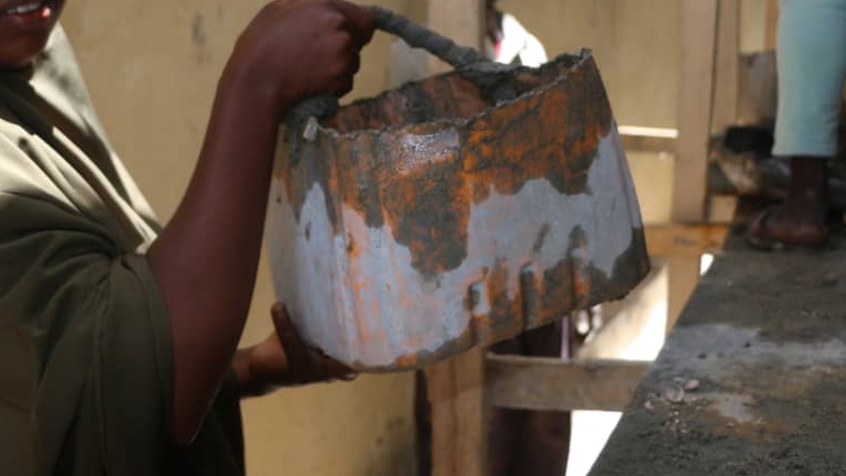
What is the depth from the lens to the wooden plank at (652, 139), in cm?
399.0
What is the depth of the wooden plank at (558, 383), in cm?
221.7
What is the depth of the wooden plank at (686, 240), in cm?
256.6
